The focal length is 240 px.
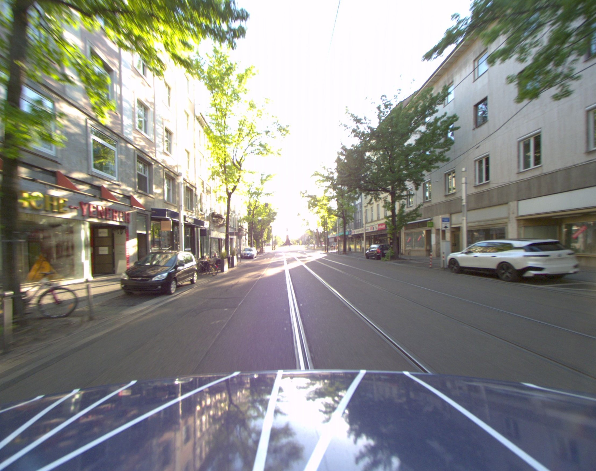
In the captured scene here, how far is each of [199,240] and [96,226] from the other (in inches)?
522

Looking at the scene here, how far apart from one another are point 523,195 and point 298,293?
15.4m

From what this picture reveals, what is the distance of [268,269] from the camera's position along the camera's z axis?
663 inches

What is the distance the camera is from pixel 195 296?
8376 mm

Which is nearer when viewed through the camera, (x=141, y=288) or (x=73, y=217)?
(x=141, y=288)

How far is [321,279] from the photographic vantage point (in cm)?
1188

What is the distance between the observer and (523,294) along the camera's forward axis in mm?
8347

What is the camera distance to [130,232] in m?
13.5

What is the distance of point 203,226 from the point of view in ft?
77.2

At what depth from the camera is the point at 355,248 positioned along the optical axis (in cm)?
4916

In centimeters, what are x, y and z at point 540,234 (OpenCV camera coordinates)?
(1465, 1, 1604)

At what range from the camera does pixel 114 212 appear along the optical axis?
1218 cm

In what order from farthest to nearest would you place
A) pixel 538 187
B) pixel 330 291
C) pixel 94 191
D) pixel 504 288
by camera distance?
1. pixel 538 187
2. pixel 94 191
3. pixel 504 288
4. pixel 330 291

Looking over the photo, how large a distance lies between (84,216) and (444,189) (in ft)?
83.4

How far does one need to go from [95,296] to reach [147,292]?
7.89 feet

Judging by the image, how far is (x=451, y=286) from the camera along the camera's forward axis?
9684mm

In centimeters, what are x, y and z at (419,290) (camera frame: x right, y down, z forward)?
(428, 200, 895)

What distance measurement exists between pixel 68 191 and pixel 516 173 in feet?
75.9

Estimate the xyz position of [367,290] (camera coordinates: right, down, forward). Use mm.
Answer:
(2440, 2006, 8883)

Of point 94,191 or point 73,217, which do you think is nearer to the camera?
point 73,217

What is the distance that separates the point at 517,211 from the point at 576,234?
9.77 ft

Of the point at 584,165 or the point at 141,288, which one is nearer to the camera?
the point at 141,288

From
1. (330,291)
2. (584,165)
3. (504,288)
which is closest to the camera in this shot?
(330,291)
